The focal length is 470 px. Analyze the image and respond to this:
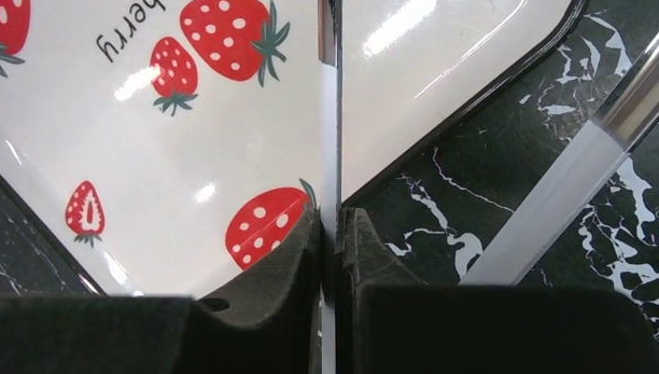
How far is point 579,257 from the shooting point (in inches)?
9.16

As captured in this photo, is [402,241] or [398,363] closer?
[398,363]

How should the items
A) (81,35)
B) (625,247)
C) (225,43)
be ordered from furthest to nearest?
(81,35) > (225,43) > (625,247)

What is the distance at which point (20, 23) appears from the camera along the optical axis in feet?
0.96

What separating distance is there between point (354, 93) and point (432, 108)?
41 millimetres

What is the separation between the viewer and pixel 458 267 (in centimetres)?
25.5

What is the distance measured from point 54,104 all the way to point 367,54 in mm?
208

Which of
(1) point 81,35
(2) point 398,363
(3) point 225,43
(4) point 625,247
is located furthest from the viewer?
(1) point 81,35

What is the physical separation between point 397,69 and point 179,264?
0.19m

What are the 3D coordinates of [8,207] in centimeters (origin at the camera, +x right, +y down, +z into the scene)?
(-23.1, 1.4, 35.0)

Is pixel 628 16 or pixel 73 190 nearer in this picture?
pixel 628 16

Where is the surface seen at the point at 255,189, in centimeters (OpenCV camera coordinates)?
(-4.3, 0.1, 27.8)

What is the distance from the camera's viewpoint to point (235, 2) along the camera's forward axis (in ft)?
0.81

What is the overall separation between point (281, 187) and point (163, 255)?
0.10 metres

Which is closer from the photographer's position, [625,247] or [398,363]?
[398,363]

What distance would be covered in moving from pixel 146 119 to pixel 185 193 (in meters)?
0.05

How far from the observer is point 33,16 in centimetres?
28.9

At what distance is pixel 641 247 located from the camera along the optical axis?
22.2 cm

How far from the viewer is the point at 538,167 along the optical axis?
0.23 metres

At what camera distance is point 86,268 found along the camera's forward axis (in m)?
0.34

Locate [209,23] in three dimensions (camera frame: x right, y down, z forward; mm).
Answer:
(-65, -90, 255)

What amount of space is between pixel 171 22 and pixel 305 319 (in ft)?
0.73

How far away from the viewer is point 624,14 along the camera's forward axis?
19.4cm
